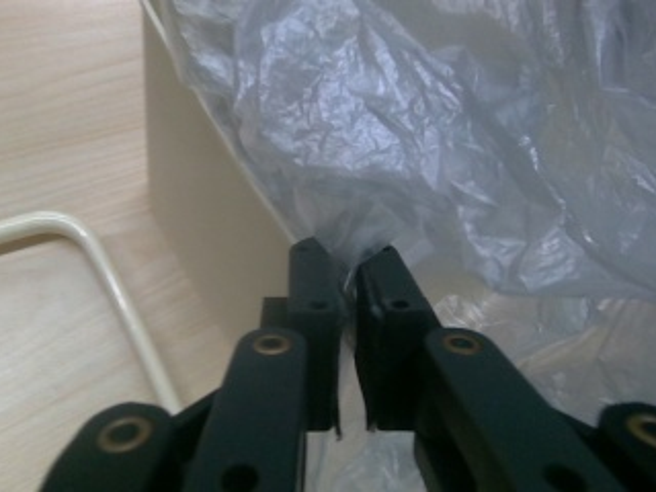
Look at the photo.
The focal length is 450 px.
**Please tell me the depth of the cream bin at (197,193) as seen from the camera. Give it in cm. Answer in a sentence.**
In camera coordinates, the cream bin at (197,193) has a depth of 19.4cm.

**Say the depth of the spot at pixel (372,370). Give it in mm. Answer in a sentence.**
Seen from the camera, the spot at pixel (372,370) lies at a depth of 84mm.

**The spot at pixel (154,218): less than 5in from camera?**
no

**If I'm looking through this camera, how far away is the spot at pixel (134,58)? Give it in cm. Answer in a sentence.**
The range from the camera to the spot at pixel (134,58) is 28.4cm.

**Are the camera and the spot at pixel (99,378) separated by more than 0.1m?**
yes

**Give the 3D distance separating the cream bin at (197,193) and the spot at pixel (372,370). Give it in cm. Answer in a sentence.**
The distance from the cream bin at (197,193) to the spot at pixel (372,370) is 13.6cm.

